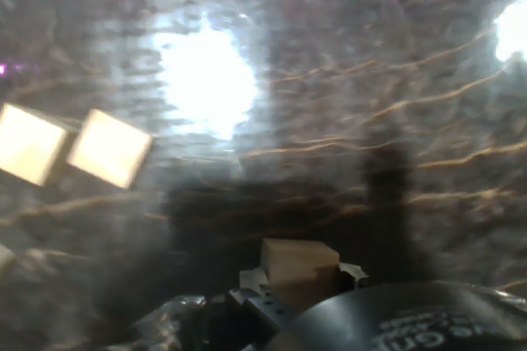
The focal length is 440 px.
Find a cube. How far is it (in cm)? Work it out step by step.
Pixel: (111, 146)
Opposite edges: (80, 134), (140, 164)
Size in pixels = √((140 - 80)² + (164 - 134)²) = 67 px
True size ≈ 3.2 cm
Depth = focal length × true size / size in pixels = 440 × 3.2 / 67 = 21.0 cm
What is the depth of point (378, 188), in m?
0.253
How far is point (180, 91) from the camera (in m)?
0.242
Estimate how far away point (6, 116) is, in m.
0.209
